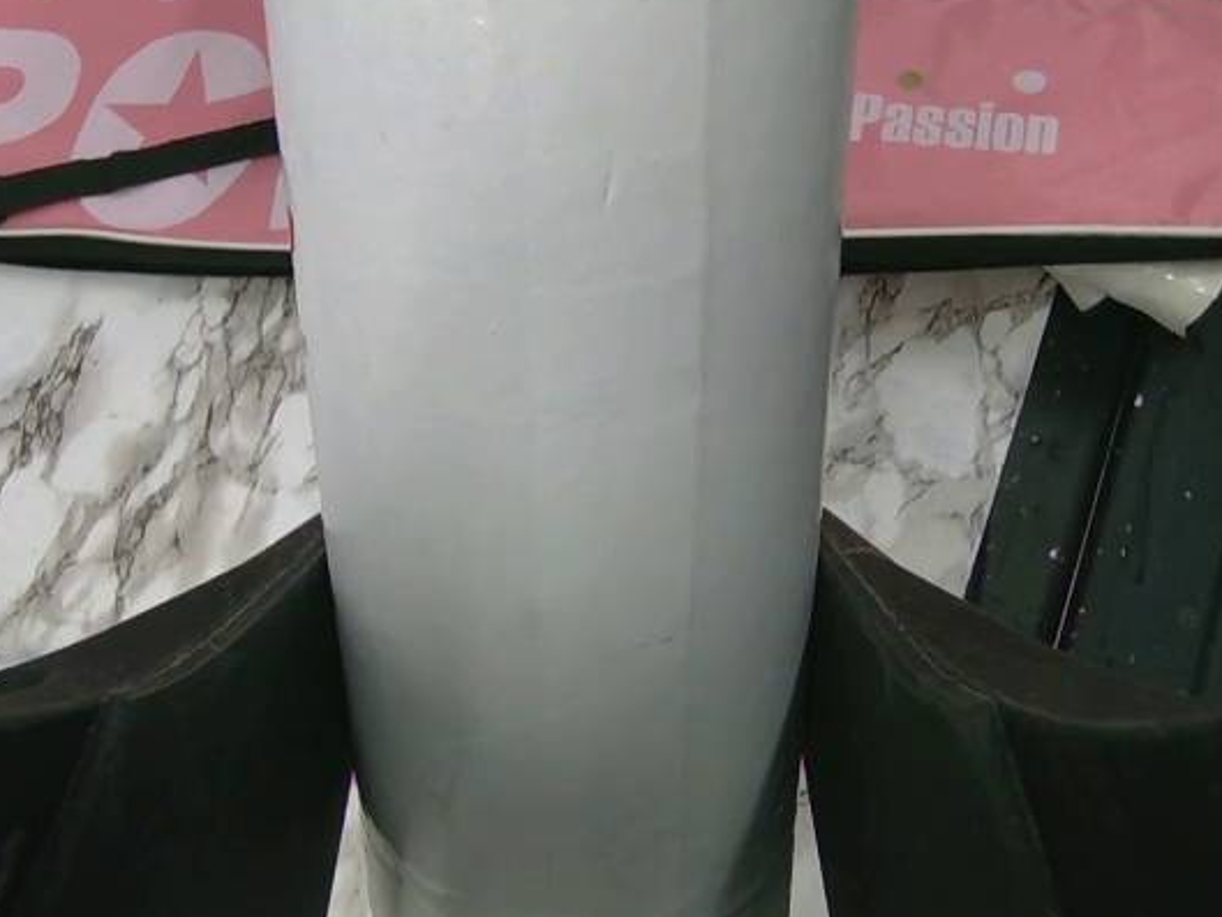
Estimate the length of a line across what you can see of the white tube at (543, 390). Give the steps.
True span ≈ 5.3 cm
Endpoints: (310, 390), (823, 390)
Apparent span = 823 - 310 = 513 px
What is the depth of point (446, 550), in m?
0.087
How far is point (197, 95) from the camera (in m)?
0.405
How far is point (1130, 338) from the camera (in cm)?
34.0
